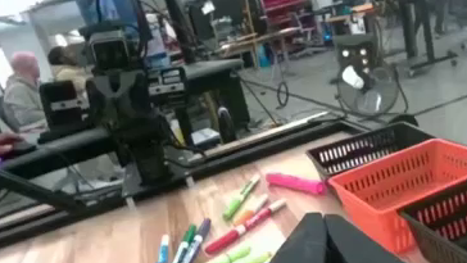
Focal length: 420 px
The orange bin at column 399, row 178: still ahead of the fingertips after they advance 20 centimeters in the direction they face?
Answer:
yes
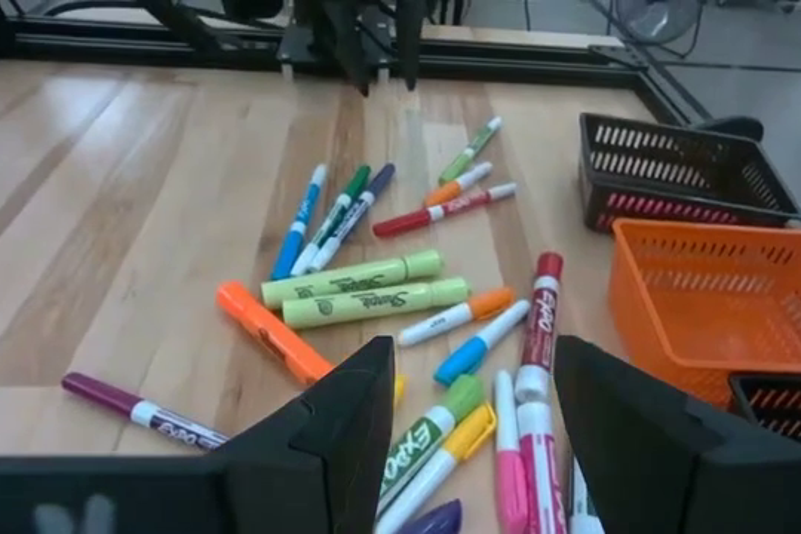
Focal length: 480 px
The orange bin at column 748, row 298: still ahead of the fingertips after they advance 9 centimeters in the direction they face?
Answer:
yes
